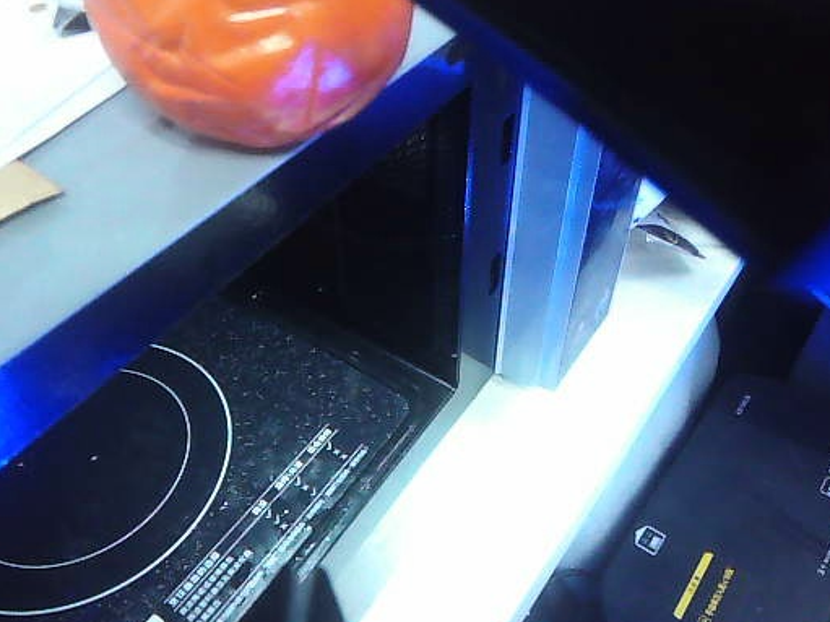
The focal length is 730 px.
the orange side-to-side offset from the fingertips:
Left: 0.7 inches.
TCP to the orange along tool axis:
3.7 inches.
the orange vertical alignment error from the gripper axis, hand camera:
Up: 2.1 inches.
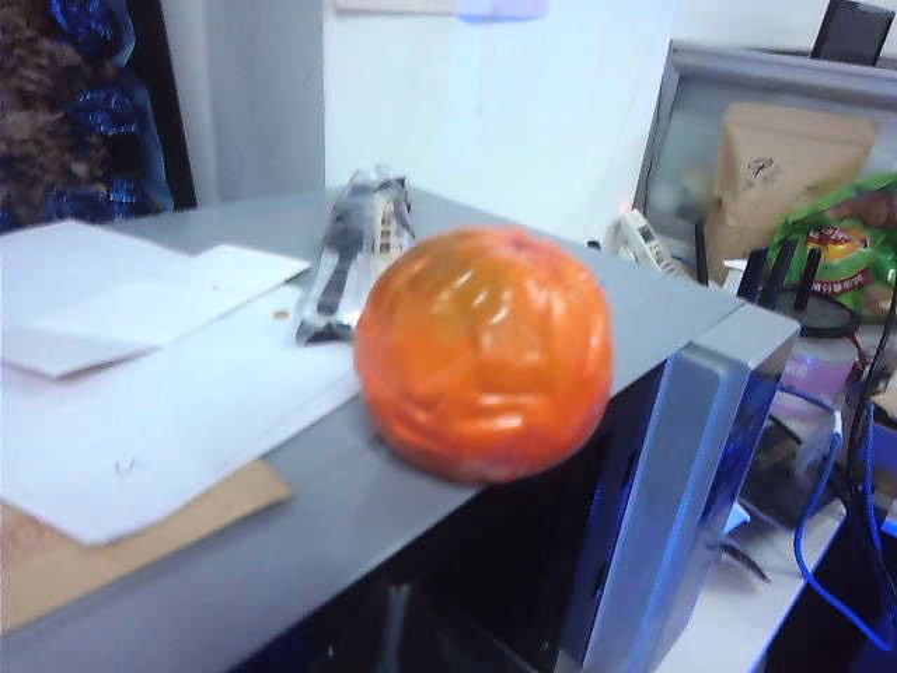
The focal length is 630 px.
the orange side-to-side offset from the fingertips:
Right: 0.6 inches.
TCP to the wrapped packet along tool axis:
10.0 inches.
